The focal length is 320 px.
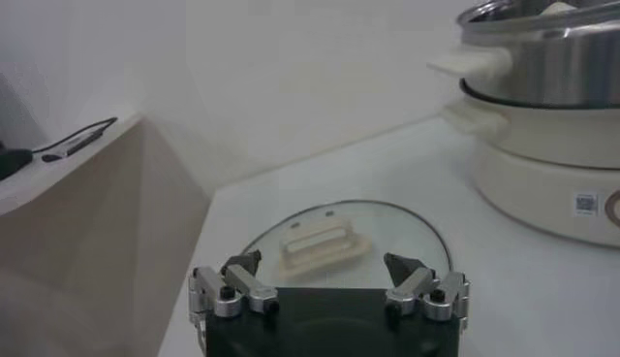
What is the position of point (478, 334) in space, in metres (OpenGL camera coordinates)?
(0.145, -0.134, -0.275)

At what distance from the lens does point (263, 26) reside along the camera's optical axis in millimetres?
559

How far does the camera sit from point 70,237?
2.304 feet

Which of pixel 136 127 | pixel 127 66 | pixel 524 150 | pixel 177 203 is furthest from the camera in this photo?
pixel 177 203

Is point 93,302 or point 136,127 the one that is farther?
point 93,302

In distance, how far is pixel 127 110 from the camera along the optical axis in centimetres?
60.1

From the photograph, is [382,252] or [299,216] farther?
[299,216]

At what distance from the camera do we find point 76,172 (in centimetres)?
64.0

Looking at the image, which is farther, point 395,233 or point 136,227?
point 136,227

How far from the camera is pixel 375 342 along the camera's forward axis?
127 millimetres

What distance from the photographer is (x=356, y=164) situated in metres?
0.591

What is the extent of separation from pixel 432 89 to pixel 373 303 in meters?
0.586

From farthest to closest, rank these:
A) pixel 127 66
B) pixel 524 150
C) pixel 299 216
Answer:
pixel 127 66 > pixel 299 216 > pixel 524 150

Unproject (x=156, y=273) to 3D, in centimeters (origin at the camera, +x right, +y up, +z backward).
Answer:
(-37.8, -22.6, -77.2)

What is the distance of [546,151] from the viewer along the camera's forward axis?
0.950 feet

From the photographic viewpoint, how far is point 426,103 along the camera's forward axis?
0.654 metres

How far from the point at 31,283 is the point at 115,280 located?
7.31 inches

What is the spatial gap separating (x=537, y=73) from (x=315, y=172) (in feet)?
1.319

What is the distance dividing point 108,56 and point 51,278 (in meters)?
0.548

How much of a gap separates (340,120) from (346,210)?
24.4 centimetres

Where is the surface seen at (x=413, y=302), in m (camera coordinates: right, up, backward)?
(0.047, -0.056, -0.146)

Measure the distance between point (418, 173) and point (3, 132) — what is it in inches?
29.94

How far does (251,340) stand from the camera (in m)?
0.128
